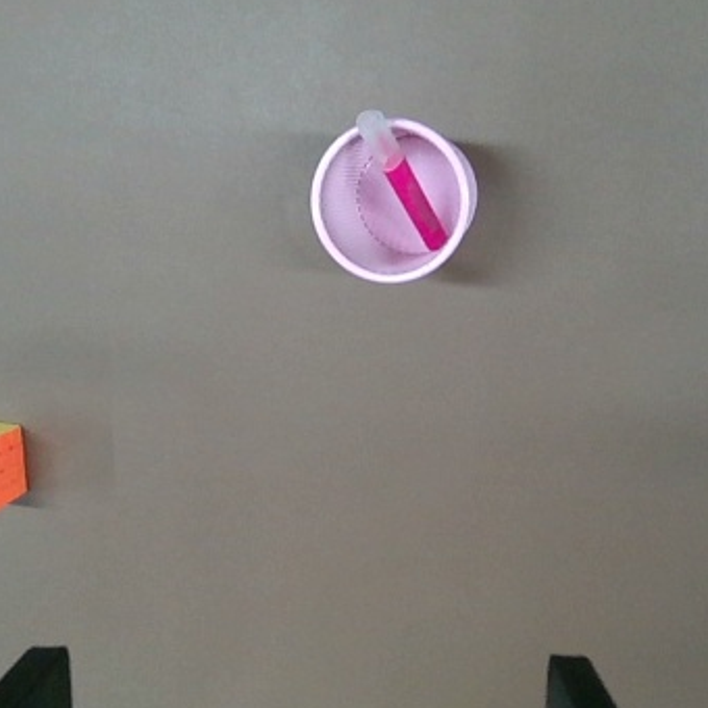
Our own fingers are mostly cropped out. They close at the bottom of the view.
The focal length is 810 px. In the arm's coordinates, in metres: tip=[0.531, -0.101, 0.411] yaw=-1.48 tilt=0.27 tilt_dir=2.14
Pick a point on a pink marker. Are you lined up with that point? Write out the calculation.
Pink marker: pixel (375, 128)
Spot straight below the gripper: (487, 361)
Gap right in the image ≈ -0.049 m
Gap up in the image ≈ 0.144 m
Image right, in the arm's axes = (cos(yaw), sin(yaw)) = (cos(-1.48), sin(-1.48)) = (0.091, -0.996)
Image up, in the arm's axes = (-sin(yaw), cos(yaw)) = (0.996, 0.091)
Move = gap right × image right + gap up × image up = -0.049 × (0.091, -0.996) + 0.144 × (0.996, 0.091) = (0.139, 0.062) m
New position = tip + move = (0.531, -0.101) + (0.139, 0.062) = (0.670, -0.039) m
Distance to move = √(0.139² + 0.062²) = 0.152 m
Lined up (within 0.02 m)? 0.152 ≥ 0.02, so no
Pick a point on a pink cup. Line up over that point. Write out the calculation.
Pink cup: pixel (365, 230)
Spot straight below the gripper: (487, 361)
Gap right in the image ≈ -0.079 m
Gap up in the image ≈ 0.091 m
Image right, in the arm's axes = (cos(yaw), sin(yaw)) = (cos(-1.48), sin(-1.48)) = (0.091, -0.996)
Image up, in the arm's axes = (-sin(yaw), cos(yaw)) = (0.996, 0.091)
Move = gap right × image right + gap up × image up = -0.079 × (0.091, -0.996) + 0.091 × (0.996, 0.091) = (0.083, 0.087) m
New position = tip + move = (0.531, -0.101) + (0.083, 0.087) = (0.614, -0.014) m
Distance to move = √(0.083² + 0.087²) = 0.120 m
Lined up already (within 0.02 m)? 0.120 ≥ 0.02, so no
